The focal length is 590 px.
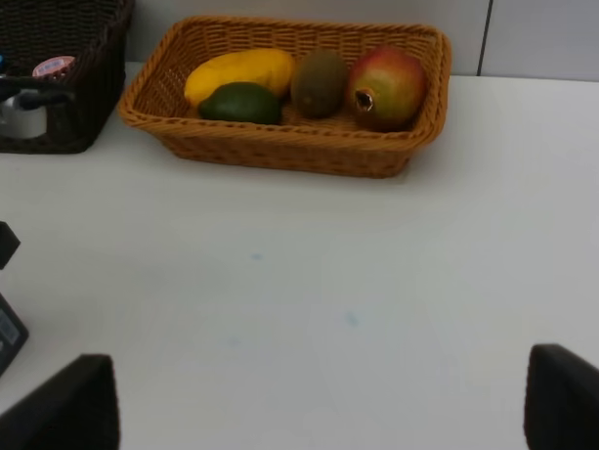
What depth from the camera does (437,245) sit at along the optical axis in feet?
1.622

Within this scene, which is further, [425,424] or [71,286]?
[71,286]

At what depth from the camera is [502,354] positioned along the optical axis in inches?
16.48

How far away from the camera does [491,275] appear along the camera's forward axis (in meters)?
0.468

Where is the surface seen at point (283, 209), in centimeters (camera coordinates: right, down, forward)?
(-1.4, -1.4, 53.9)

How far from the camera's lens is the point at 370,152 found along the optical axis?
0.502 metres

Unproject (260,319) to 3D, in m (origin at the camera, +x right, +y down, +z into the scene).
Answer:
(-0.030, 0.073, 0.457)

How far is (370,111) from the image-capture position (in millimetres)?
559

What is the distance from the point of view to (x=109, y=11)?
2.168 feet

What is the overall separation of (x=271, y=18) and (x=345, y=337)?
40.3 cm

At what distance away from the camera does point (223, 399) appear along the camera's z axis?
1.352ft

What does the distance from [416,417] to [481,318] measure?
0.095 m

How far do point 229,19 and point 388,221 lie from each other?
0.305m

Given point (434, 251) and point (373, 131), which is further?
point (373, 131)

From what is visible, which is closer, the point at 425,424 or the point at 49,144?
the point at 425,424

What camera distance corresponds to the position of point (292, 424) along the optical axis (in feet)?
1.296

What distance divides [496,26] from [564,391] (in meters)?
0.606

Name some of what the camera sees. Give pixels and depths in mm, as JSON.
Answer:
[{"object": "mango", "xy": [239, 67], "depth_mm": 610}, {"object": "orange-tan basket", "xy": [283, 153], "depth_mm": 546}]
